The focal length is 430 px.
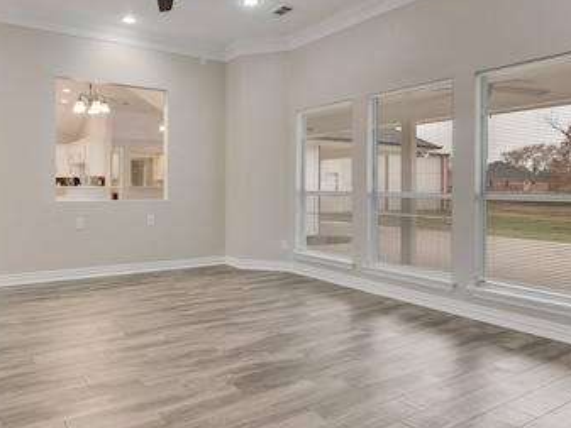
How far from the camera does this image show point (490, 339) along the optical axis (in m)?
3.79

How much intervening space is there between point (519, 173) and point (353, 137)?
170 centimetres

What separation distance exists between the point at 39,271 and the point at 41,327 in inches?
66.3

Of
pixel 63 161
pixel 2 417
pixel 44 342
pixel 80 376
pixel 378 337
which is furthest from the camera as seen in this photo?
pixel 63 161

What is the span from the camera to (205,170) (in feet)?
20.0

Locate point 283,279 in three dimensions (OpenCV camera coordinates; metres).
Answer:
(-0.09, 0.80, 5.52)

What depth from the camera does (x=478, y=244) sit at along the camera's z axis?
4.30 meters

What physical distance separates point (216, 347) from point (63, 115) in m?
9.88

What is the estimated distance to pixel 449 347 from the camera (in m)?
3.52

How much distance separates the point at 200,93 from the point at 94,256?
2.70 meters

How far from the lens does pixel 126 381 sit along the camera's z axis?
2.51 meters

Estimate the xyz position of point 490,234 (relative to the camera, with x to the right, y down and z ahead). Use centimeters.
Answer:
(174, 15, 432)

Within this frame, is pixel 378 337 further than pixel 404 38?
No

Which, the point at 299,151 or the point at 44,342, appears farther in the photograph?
the point at 299,151

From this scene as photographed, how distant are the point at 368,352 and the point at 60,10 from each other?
15.2 feet

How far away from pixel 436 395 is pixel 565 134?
7.92 ft

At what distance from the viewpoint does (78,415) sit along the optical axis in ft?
6.90

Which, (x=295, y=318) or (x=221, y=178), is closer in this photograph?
(x=295, y=318)

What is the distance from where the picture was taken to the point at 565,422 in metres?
2.56

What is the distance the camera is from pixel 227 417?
7.37 feet

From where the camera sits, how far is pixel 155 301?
420 centimetres

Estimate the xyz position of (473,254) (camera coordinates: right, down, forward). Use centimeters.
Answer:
(159, 33, 431)

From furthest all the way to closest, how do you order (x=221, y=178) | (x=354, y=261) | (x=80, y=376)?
(x=221, y=178) > (x=354, y=261) > (x=80, y=376)
